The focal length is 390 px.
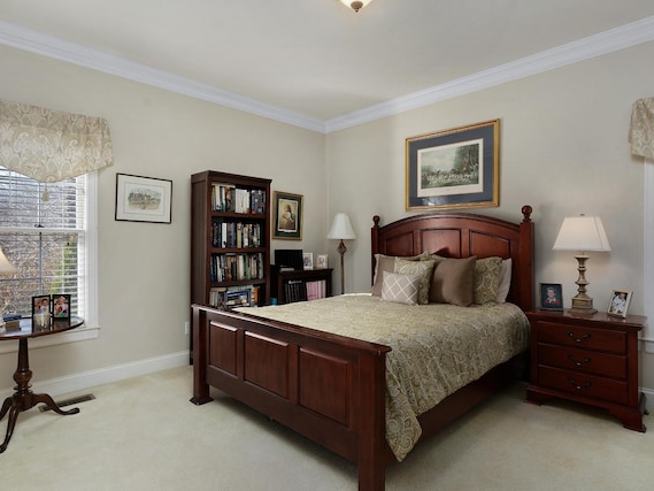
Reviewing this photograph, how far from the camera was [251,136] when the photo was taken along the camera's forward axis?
445 centimetres

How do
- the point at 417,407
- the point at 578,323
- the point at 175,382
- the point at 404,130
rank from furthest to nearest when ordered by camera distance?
the point at 404,130 → the point at 175,382 → the point at 578,323 → the point at 417,407

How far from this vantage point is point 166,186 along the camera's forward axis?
12.2 ft

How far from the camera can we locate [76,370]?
3.22 meters

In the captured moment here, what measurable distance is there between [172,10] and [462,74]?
2617 mm

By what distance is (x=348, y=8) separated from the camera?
2685 mm

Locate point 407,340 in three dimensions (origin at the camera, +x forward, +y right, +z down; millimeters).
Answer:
(2121, 441, 523)

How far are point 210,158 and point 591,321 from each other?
3.69m

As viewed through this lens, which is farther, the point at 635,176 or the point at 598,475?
the point at 635,176

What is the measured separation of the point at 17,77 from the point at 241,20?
1790 millimetres

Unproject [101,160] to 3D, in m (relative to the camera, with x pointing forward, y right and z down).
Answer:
(3.27, -1.92, -0.72)

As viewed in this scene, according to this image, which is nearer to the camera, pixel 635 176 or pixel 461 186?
pixel 635 176

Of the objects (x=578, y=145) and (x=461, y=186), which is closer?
(x=578, y=145)

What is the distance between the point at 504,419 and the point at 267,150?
3.61 meters

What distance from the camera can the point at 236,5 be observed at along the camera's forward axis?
8.62 ft

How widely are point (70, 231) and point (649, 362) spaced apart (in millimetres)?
4678

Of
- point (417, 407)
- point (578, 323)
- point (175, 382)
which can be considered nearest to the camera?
point (417, 407)

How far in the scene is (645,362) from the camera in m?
2.94

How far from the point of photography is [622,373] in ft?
8.57

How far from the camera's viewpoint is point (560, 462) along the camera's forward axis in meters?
2.16

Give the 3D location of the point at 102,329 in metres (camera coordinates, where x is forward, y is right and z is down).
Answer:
(3.36, -1.96, 0.73)

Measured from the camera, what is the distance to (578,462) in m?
2.16

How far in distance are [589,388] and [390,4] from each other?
2999 mm
